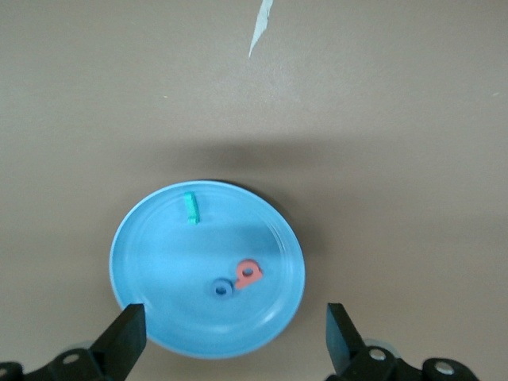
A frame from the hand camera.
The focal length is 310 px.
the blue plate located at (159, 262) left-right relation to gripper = left
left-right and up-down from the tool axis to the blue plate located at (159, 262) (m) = 0.094 left, 0.026 down
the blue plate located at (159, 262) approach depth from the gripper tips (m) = 0.163
